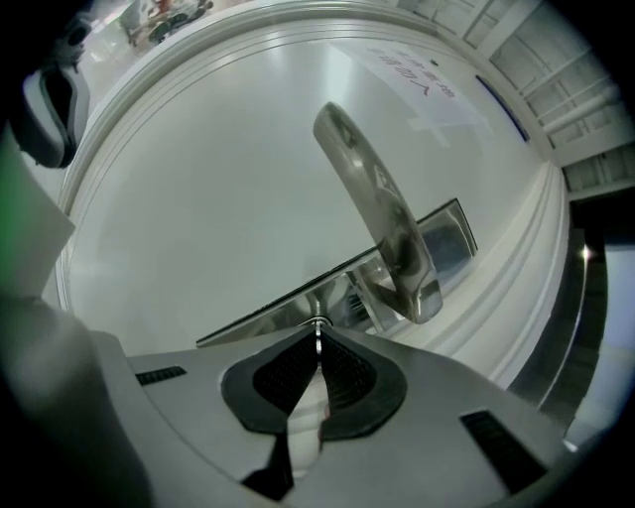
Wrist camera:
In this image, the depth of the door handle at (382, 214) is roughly 6.7 centimetres.
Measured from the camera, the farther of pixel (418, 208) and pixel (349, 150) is pixel (418, 208).
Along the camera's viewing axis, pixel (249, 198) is 13.3 centimetres out.
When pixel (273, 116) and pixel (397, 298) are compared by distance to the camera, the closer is pixel (397, 298).
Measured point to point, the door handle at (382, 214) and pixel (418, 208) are 10.0 centimetres apart.
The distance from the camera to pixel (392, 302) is 9.7 centimetres.
